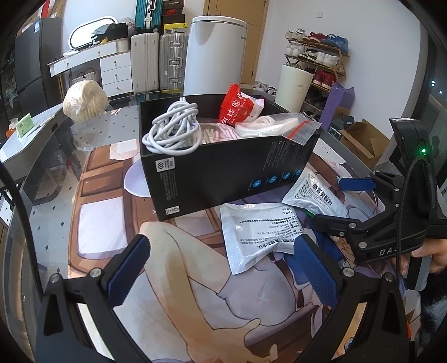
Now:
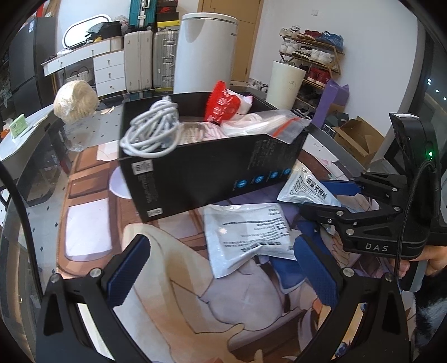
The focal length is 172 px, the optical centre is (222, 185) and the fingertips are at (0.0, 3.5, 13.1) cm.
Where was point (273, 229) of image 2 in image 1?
[286, 227]
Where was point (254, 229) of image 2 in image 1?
[268, 227]
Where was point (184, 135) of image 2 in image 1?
[201, 136]
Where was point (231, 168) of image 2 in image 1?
[246, 168]
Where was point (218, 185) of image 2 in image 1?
[234, 184]
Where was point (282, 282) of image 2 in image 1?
[296, 278]
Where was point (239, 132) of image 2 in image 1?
[253, 134]
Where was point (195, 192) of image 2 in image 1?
[212, 191]
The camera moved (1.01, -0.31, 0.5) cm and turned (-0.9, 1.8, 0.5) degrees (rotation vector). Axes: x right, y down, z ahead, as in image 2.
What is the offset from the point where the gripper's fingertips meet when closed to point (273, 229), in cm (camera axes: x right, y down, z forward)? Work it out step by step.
In image 1: (286, 227)
Lens distortion: small
With the camera's turn undone = (286, 227) rotated by (0.9, -1.8, -0.5) degrees = (280, 223)
Disparity in x = 280 - 273 = 7 px, too small to triangulate
Depth ~ 14.7 cm
Right of the camera ~ 4.5 cm
Down from the camera ~ 4.0 cm
Offset = (right, down, depth) - fingertips = (4.5, 4.0, 14.7) - (0.0, 3.5, 13.1) = (4.5, 0.5, 1.6) cm
Would the fingertips close on that exact spot? maybe
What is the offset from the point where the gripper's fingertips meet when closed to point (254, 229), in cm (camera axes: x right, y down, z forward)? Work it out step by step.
In image 1: (268, 227)
Lens distortion: small
With the camera's turn undone = (268, 227) rotated by (0.9, -1.8, -0.5) degrees = (262, 223)
Disparity in x = 262 - 254 = 8 px, too small to triangulate
Depth ~ 14.8 cm
Right of the camera = (x - centre x) * depth / focal length = (254 - 222) * 14.8 / 172 = 2.8 cm
Down from the camera = (y - centre y) * depth / focal length = (229 - 185) * 14.8 / 172 = 3.8 cm
Offset = (right, down, depth) - fingertips = (2.8, 3.8, 14.8) - (0.0, 3.5, 13.1) = (2.8, 0.3, 1.7) cm
Would the fingertips close on that exact spot? no
